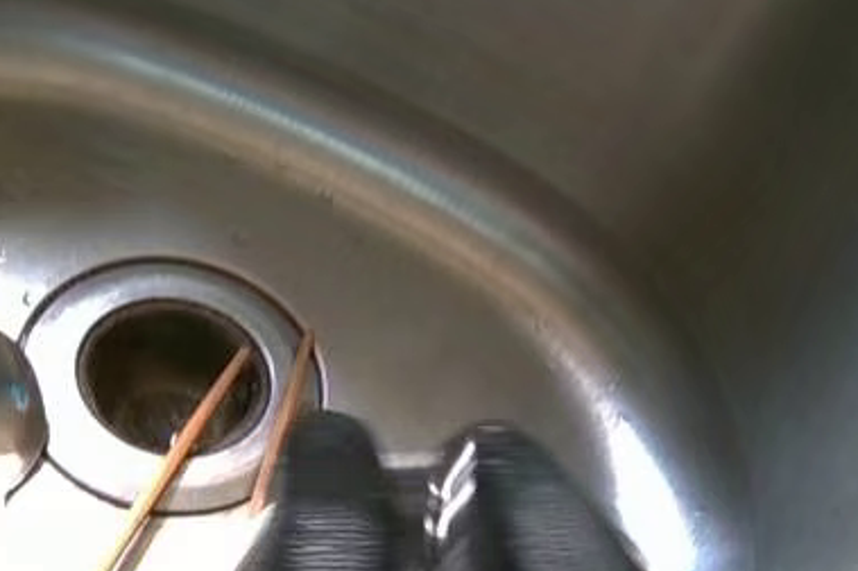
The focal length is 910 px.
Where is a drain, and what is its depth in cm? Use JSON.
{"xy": [130, 343], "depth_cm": 32.9}
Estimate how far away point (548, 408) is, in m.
0.339
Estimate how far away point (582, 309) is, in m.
0.345
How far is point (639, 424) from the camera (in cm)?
32.7
